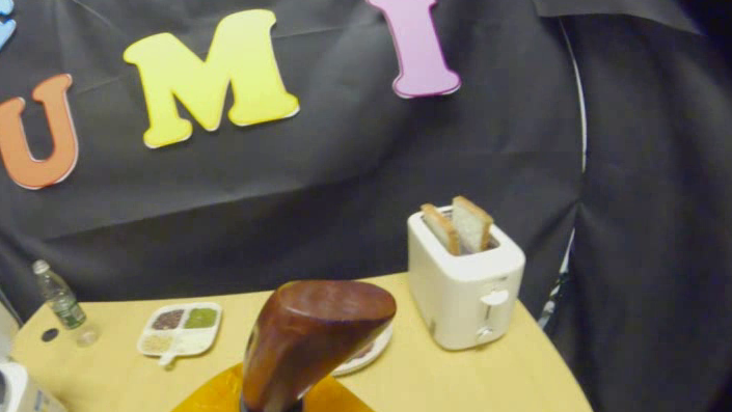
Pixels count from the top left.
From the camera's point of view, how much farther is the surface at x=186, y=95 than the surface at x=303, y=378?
554 mm
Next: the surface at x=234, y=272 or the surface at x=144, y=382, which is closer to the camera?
the surface at x=144, y=382
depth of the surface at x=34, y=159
528 mm
